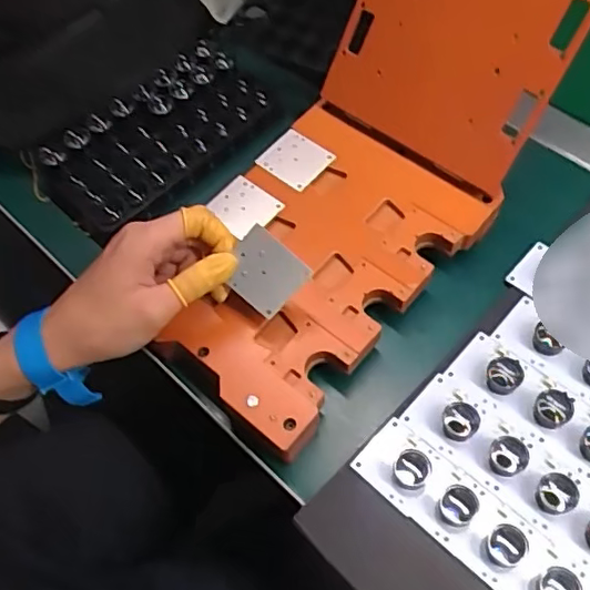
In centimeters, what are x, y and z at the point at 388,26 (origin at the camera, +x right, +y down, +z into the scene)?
(6.9, -19.7, 45.9)

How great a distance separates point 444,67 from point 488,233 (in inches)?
5.04

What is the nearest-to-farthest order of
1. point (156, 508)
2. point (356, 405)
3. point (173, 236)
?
point (173, 236) → point (356, 405) → point (156, 508)

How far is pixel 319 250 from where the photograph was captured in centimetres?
45.2

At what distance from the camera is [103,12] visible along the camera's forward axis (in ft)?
1.928

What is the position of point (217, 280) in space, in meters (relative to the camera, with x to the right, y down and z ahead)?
(-0.048, -0.009, 0.393)

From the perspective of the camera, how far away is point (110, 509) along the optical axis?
1.971 feet

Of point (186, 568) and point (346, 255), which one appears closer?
point (346, 255)

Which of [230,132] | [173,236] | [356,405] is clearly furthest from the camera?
[230,132]

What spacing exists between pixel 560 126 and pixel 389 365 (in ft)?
0.828

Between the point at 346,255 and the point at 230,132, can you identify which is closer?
the point at 346,255

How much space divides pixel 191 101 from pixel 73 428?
14.89 inches

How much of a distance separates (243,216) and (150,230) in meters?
0.101

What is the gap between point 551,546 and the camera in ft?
1.212

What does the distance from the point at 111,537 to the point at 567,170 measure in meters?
0.513

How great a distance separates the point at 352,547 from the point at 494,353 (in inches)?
6.34

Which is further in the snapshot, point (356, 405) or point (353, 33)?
point (353, 33)

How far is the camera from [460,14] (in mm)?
440

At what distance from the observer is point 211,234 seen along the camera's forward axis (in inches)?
15.59

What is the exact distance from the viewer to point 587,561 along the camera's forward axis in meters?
0.364

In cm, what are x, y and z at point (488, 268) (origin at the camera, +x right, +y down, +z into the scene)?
(14.5, -2.0, 46.9)

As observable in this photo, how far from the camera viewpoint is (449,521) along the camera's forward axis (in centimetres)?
38.0

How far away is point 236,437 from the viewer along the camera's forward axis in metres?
0.427
